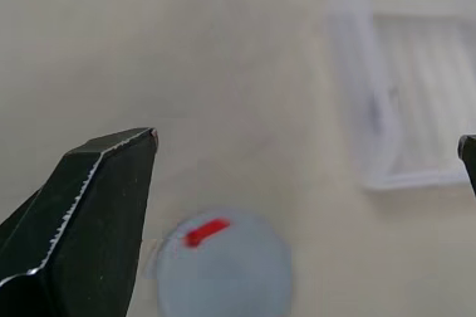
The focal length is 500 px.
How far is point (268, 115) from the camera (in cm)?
21.4
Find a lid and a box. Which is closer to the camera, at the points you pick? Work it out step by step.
Lid: pixel (224, 274), depth ≈ 17.7 cm
Box: pixel (447, 79), depth ≈ 25.7 cm
Comparison: 17.7 < 25.7
Answer: lid
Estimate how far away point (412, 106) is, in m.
0.242
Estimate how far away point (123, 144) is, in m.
0.086
